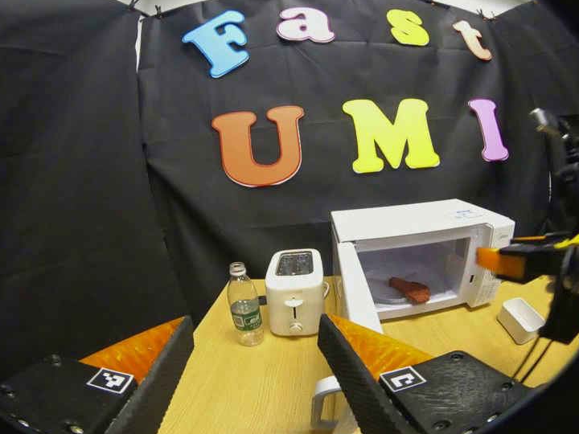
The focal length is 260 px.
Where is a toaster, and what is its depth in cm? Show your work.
Position in the image: (294, 292)
Edges: (266, 295), (327, 290)
Span in pixels = √((327 − 266)² + (295 − 290)²) = 61 px
Actual span ≈ 11.4 cm
Distance from the camera = focal length × actual span ÷ span in pixels = 260 × 11.4 ÷ 61 = 48.6 cm
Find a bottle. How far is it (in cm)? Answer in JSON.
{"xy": [245, 306], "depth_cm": 43.6}
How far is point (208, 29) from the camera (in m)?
0.743
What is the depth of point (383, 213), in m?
0.562
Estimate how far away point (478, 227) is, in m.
0.367
